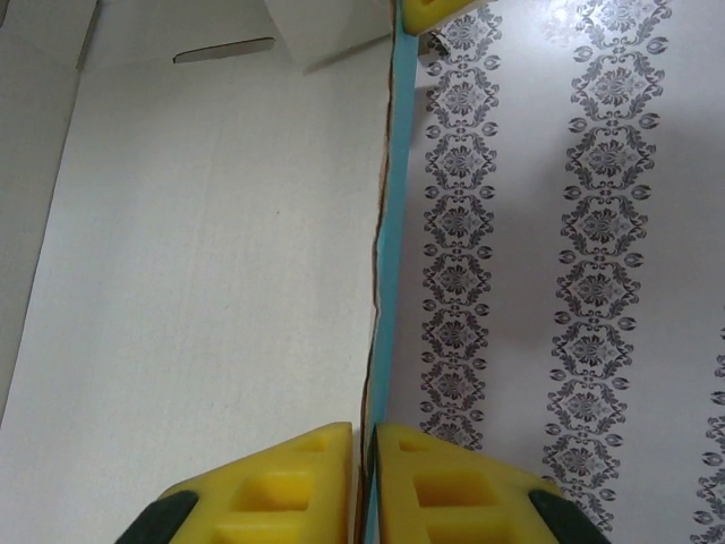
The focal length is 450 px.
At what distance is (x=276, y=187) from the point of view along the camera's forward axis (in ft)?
0.403

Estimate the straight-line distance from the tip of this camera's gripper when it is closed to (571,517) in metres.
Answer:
0.044

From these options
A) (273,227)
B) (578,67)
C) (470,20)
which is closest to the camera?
(273,227)

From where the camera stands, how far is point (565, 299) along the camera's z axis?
429 mm

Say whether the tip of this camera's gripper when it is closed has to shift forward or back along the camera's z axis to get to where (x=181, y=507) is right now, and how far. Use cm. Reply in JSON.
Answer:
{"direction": "back", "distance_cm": 3.3}

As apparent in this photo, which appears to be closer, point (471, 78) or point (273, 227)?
point (273, 227)

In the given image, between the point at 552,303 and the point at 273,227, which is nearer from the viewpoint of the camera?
the point at 273,227

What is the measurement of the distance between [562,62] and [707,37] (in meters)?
0.105

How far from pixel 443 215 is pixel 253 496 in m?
0.414

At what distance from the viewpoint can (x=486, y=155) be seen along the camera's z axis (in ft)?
1.423

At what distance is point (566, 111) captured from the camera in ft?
1.312

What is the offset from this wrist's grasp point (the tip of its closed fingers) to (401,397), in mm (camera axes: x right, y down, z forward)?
(44, 103, 419)

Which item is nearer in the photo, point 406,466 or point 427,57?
point 406,466

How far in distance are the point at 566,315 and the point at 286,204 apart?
38.3 cm

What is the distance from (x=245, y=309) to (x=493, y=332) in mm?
381

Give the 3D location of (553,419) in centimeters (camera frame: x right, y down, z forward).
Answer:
(19.5, 14.6, 45.3)

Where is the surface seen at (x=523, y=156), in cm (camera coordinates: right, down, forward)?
(15.3, -11.4, 42.1)

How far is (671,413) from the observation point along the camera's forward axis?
409mm

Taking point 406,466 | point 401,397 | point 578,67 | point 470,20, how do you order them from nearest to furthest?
point 406,466
point 578,67
point 470,20
point 401,397

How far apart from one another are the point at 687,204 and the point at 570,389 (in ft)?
0.650

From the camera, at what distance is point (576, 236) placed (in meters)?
0.415

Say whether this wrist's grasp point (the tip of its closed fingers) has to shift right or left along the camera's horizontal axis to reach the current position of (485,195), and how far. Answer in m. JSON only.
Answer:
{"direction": "right", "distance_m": 0.121}

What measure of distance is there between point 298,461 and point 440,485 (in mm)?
23

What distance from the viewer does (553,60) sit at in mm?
397

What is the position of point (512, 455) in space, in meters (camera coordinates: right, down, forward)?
(0.161, 0.191, 0.476)

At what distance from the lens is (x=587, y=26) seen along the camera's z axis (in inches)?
15.05

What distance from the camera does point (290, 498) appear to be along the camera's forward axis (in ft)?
0.237
